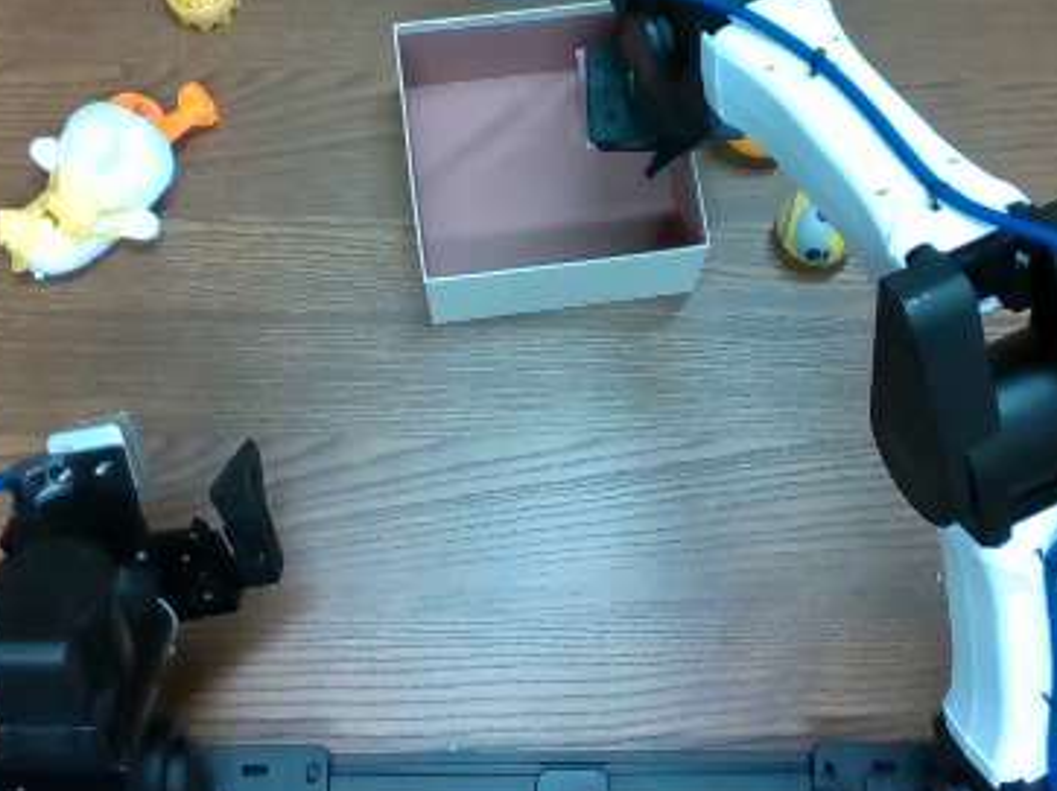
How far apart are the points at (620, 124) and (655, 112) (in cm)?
4.5
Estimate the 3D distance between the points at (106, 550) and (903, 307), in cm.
37.6
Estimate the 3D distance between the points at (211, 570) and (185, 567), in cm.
1.4
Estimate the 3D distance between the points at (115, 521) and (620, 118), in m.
0.379
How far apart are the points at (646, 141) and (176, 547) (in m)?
0.367
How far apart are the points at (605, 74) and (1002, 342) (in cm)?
34.7
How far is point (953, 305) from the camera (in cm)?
51.0
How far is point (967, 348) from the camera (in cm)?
51.7
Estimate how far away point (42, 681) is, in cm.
58.3
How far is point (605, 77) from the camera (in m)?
0.835
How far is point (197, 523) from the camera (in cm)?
70.9
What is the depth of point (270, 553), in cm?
74.1
